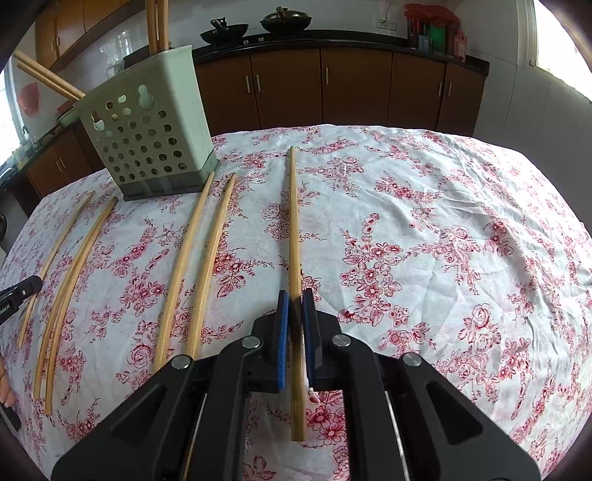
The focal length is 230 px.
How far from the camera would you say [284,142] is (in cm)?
27.0

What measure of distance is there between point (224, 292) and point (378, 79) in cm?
140.4

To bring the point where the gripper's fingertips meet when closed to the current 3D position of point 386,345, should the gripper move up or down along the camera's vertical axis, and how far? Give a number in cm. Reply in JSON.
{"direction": "down", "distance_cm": 2.1}

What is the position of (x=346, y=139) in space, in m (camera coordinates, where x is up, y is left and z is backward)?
(0.131, -0.066, -0.272)

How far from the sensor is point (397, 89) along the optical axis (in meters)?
1.050

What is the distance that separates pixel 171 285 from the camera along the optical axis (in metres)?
0.138

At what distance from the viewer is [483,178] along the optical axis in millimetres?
213

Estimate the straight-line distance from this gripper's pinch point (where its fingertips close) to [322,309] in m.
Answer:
0.015

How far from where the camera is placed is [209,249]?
0.157m

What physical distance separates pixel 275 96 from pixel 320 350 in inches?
53.52

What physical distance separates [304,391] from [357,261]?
89 millimetres

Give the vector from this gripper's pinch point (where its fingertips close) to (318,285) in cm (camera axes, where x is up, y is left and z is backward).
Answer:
(0.9, -1.3, -0.9)

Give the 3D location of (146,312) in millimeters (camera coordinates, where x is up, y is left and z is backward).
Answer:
(-51, 105, -129)

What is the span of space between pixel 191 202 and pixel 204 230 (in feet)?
0.158

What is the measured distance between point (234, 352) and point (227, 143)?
284mm

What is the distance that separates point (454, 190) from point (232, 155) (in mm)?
257

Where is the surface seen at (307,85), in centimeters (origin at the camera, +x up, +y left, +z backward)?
(87.0, -6.7, -107.2)

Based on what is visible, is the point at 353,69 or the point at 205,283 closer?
the point at 205,283

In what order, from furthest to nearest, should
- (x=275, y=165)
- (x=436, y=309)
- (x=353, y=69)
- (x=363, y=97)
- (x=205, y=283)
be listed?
1. (x=363, y=97)
2. (x=353, y=69)
3. (x=275, y=165)
4. (x=205, y=283)
5. (x=436, y=309)

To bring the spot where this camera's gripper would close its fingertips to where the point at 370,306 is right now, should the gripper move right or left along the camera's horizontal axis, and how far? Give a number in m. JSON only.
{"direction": "right", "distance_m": 0.043}

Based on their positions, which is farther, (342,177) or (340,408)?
(342,177)

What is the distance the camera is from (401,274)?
0.138m

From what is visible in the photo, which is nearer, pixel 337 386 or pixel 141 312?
pixel 337 386

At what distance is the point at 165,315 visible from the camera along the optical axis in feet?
0.403

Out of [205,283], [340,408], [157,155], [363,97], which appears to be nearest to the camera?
[340,408]

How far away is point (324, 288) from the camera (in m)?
0.137

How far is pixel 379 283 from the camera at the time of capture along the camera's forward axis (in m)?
0.135
